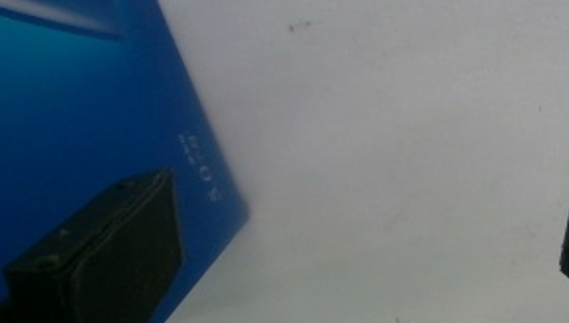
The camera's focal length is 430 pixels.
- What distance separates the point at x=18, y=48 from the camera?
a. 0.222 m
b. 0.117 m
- b.
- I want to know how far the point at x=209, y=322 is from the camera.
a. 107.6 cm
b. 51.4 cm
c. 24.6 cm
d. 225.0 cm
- c.
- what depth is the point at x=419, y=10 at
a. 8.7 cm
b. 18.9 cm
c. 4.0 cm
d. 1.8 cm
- b.
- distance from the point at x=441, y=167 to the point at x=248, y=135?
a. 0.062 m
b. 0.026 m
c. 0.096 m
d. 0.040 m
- c.
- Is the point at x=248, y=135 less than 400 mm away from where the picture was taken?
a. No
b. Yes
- b.
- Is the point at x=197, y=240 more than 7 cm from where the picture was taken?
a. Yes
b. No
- a.
